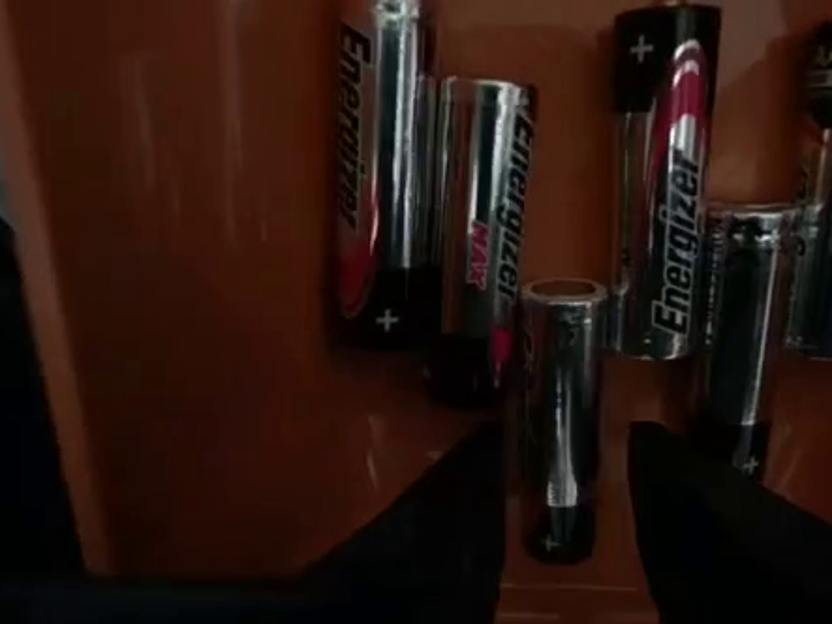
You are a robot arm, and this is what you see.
Along the camera's left-right direction, which way would the dark battery near (385,299) have to move to get closer to the silver battery near (558,420): right or left?
=> Right
A person faces the camera. To push the dark battery near (385,299) toward the silver battery near (558,420), which way should they slide it, their right or left?
=> Left
A caption banner slides in from one edge of the photo. From which edge, top or bottom, must it come to cover the dark battery near (385,299) before the silver battery near (558,420)?
=> Top
